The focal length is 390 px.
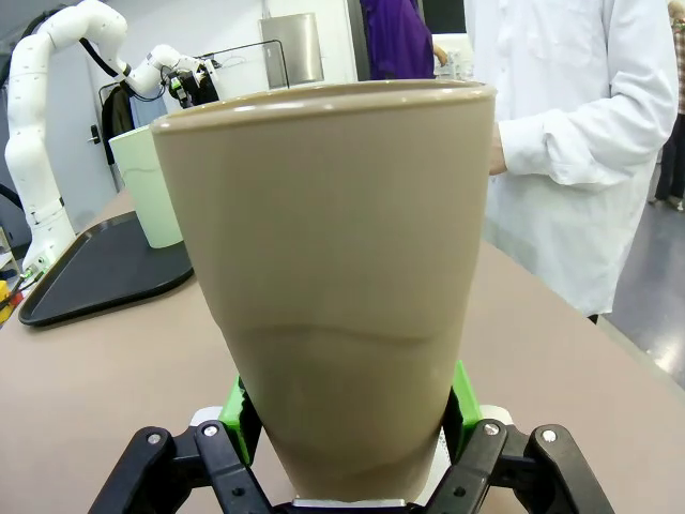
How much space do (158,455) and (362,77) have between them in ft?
14.967

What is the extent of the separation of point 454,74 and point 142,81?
247.6 centimetres

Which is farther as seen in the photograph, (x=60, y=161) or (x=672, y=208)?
(x=60, y=161)

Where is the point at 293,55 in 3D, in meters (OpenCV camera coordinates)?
(-0.558, -2.303, 3.681)

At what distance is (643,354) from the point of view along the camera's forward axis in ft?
4.034

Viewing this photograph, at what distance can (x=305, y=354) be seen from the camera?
0.081 meters

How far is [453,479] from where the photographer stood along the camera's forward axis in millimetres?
75

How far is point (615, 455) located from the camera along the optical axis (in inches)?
6.10

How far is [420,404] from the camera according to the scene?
0.096 m

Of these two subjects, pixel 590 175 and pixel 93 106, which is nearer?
pixel 590 175

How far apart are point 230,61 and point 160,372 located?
4.098m

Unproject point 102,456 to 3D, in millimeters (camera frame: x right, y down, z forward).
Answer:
(-158, 120, 197)

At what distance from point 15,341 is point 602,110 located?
2.578 feet

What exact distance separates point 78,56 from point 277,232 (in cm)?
467.1

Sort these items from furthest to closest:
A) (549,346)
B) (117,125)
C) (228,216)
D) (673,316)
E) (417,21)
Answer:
(117,125) → (417,21) → (673,316) → (549,346) → (228,216)

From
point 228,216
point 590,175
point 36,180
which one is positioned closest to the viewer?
point 228,216

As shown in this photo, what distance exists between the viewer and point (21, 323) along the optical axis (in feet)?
1.179

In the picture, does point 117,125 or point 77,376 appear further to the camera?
point 117,125

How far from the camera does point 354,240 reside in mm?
64

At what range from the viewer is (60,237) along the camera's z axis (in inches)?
30.47

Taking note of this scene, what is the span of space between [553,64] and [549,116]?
9.3 cm

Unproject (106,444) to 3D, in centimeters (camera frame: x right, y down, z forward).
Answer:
(-15.9, 11.5, 20.6)

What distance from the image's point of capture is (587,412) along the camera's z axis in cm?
18.5
